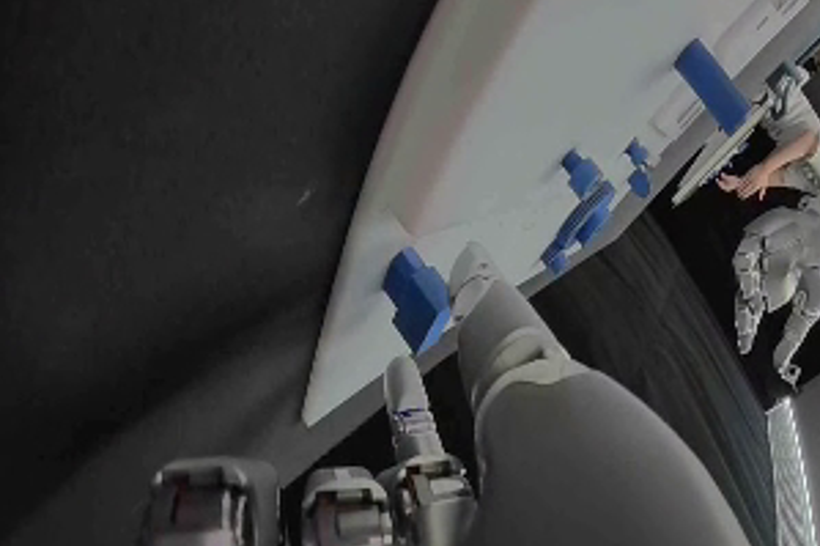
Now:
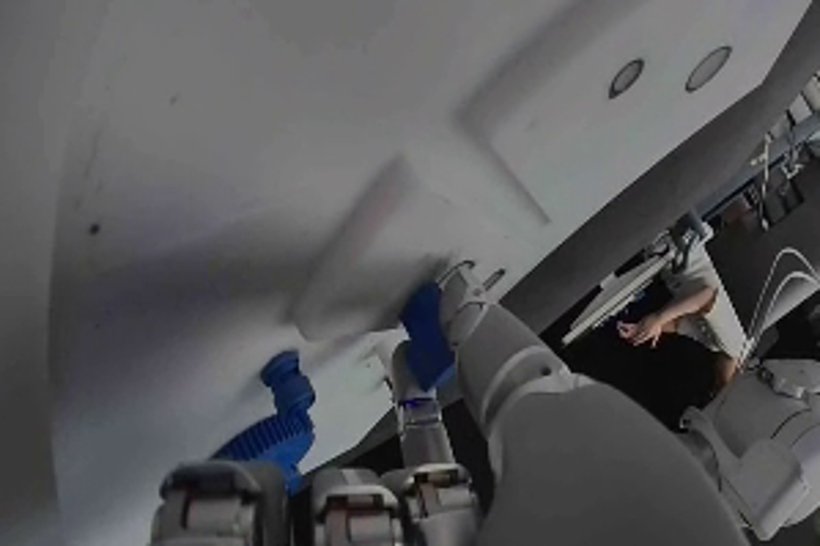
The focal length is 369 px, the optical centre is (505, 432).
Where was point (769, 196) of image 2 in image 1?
out of view
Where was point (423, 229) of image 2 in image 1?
[687, 95]
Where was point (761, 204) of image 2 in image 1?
out of view
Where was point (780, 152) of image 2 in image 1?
out of view
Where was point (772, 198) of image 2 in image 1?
out of view
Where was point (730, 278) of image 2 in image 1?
out of view
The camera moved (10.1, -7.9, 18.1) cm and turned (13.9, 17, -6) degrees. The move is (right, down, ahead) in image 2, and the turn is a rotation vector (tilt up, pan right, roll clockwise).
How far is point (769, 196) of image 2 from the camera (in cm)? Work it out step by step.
In image 1: out of view, so can't triangulate
Depth: about 103.2 cm
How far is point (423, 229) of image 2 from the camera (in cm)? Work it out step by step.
In image 1: (687, 95)
Lens distortion: too large to triangulate
Depth: about 9.9 cm
